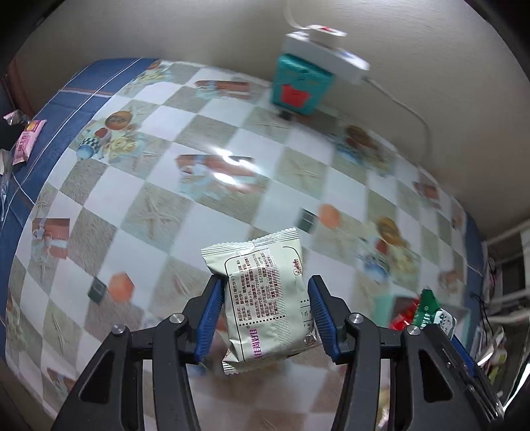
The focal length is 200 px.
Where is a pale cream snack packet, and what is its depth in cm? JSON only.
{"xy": [267, 307], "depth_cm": 10.9}
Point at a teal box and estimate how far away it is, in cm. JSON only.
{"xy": [300, 83], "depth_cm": 22.7}
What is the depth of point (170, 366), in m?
0.05
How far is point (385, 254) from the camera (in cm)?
23.8
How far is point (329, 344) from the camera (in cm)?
7.0
